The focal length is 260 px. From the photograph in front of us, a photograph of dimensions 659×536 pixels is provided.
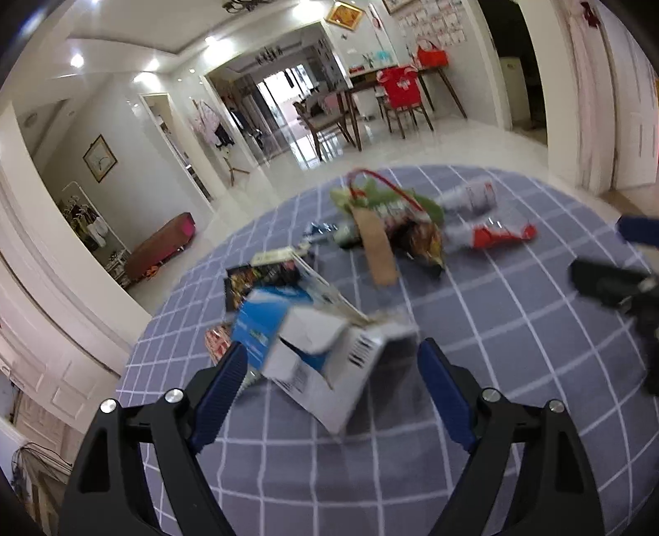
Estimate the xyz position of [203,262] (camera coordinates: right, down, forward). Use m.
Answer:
(-0.185, -0.009, 0.343)

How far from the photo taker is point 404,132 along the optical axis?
102.54 inches

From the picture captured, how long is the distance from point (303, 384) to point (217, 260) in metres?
0.256

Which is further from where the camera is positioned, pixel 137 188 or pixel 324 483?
pixel 137 188

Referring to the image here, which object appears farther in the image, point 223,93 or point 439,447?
point 223,93

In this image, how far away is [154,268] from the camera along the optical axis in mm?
2612

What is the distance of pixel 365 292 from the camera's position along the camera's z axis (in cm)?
18.6

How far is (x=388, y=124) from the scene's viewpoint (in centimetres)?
275.6

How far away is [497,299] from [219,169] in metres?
4.257

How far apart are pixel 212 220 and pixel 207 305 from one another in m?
3.056

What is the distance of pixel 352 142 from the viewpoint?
272.8cm

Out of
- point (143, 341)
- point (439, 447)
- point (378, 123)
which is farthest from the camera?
point (378, 123)

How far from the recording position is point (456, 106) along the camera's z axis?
2.367m

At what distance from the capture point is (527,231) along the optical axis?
0.149 meters

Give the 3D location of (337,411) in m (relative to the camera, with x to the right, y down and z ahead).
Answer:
(0.004, 0.069, 0.109)

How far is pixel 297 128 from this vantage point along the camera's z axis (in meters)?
4.354

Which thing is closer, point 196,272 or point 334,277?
point 334,277

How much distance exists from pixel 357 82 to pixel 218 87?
2426mm

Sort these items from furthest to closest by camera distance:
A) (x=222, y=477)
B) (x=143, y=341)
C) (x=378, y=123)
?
(x=378, y=123)
(x=143, y=341)
(x=222, y=477)

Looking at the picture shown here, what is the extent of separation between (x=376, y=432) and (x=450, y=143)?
2.506 m

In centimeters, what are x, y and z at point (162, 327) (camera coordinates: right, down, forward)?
(-21.6, 7.5, 27.2)

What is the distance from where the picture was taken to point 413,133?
248.8cm
